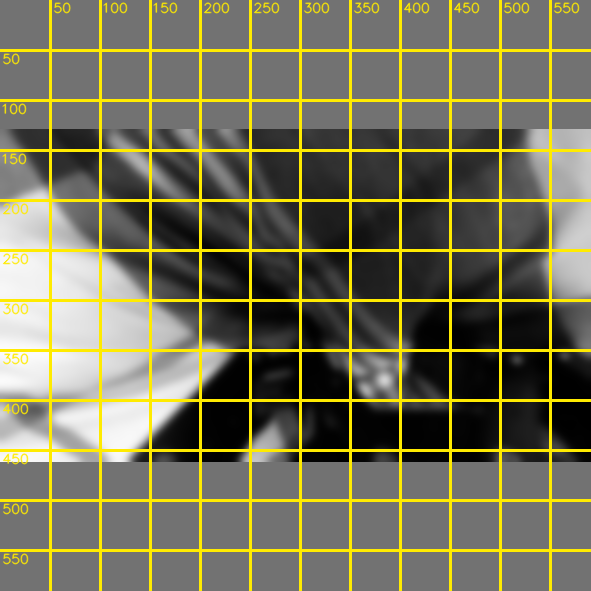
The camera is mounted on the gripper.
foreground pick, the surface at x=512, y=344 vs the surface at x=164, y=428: surface at x=164, y=428
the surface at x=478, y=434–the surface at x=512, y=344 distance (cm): 7.6
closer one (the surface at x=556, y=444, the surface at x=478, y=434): surface at x=478, y=434
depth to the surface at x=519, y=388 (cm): 9.0
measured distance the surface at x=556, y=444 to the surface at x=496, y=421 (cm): 4.1
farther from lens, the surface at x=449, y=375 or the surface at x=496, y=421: surface at x=449, y=375
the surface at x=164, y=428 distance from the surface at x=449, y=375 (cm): 8.5
